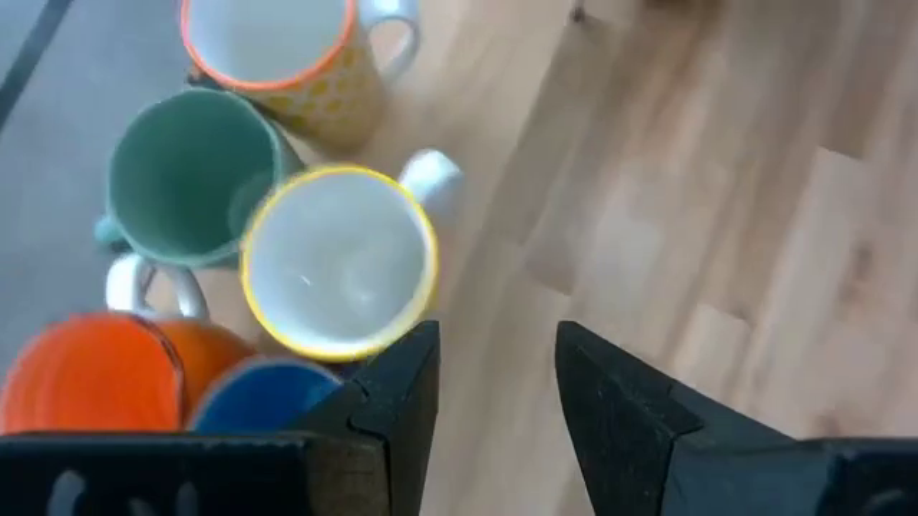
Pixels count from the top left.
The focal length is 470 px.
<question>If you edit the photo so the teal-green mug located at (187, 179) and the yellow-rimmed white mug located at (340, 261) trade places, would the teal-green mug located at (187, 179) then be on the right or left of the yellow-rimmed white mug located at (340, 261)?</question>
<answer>right</answer>
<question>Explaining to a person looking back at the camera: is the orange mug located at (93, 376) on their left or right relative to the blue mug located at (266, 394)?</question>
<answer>right</answer>
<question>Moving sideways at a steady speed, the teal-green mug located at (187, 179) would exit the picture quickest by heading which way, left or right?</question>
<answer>left</answer>
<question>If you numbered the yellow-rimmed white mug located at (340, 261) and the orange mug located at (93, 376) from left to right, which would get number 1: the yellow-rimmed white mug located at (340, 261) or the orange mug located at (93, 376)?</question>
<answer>the orange mug</answer>
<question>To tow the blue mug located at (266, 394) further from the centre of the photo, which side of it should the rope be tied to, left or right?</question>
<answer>left</answer>
